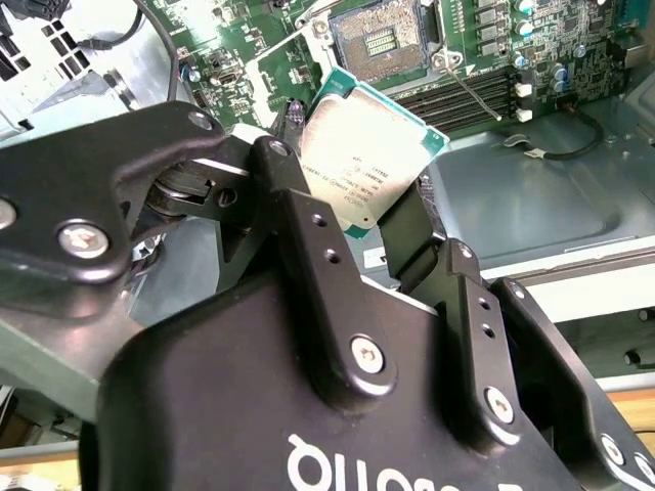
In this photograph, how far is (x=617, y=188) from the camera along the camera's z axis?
239 mm

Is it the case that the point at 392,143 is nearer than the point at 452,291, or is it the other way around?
the point at 452,291

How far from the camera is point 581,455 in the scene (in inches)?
3.34

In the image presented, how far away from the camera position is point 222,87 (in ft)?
0.98

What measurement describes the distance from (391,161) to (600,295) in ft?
0.53

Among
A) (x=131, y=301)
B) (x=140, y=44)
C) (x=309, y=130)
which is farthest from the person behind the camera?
(x=131, y=301)

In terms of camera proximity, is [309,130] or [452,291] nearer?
[452,291]

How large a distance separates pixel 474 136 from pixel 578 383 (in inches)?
10.24

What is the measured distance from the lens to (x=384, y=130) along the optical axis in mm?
139

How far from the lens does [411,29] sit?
0.875ft

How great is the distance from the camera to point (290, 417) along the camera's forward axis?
0.06 m

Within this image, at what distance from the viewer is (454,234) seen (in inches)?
10.15

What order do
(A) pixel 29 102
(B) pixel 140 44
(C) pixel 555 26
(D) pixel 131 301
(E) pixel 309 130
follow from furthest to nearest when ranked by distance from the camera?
(D) pixel 131 301 > (B) pixel 140 44 > (C) pixel 555 26 > (A) pixel 29 102 > (E) pixel 309 130

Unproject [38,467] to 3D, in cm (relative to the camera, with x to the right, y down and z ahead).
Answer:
(-65.6, 51.3, 91.7)

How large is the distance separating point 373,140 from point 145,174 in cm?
8.0

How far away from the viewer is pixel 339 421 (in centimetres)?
6.3

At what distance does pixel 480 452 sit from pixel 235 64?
0.29 metres

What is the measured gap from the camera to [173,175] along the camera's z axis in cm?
10.3

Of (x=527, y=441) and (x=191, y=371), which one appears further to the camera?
(x=527, y=441)

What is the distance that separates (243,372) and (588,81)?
1.103ft

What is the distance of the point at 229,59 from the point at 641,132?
0.884 feet

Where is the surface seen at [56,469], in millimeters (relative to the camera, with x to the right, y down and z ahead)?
(-614, 515, 916)

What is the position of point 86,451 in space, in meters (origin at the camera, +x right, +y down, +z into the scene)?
(-0.036, 0.031, 0.061)
